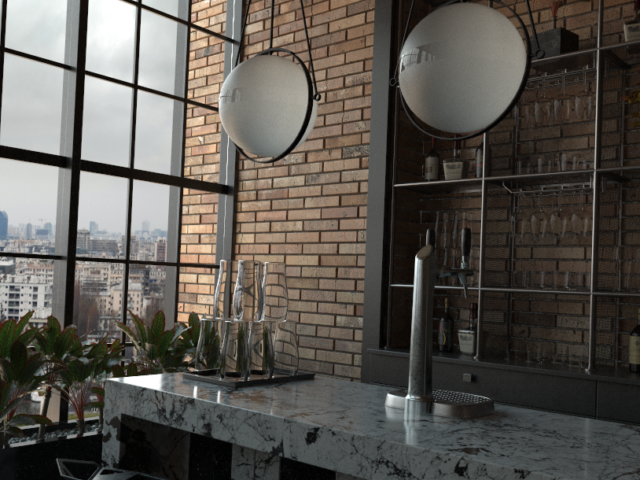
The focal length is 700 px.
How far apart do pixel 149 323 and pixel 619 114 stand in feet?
9.53

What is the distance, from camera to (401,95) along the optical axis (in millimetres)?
2035

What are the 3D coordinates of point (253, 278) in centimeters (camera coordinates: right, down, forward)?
(-23, 13, 238)

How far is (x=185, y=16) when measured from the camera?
15.1 ft

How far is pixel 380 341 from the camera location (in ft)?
13.0

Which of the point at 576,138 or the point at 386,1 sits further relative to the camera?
the point at 386,1

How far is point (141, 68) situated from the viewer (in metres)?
4.31

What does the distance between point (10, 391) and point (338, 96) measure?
2473mm

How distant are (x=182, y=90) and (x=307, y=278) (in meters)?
1.48

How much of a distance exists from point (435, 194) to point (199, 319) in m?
1.63

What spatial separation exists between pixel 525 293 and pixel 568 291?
0.52 metres

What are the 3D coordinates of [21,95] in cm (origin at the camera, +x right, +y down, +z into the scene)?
(-160, -77, 372)

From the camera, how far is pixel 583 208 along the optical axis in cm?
368

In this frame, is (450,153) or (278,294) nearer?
(278,294)

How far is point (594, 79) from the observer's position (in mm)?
3582

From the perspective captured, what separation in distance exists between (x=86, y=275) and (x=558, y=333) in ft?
8.68

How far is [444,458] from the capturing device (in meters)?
1.48

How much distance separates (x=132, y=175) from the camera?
4.23 m

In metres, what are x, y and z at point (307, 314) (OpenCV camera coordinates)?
(-0.08, 0.46, 4.31)

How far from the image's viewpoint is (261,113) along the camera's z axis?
2.24 meters

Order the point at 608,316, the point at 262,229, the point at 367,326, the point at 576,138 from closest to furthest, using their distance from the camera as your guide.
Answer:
the point at 608,316 → the point at 576,138 → the point at 367,326 → the point at 262,229

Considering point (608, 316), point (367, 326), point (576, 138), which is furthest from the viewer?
point (367, 326)

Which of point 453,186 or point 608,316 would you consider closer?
point 608,316
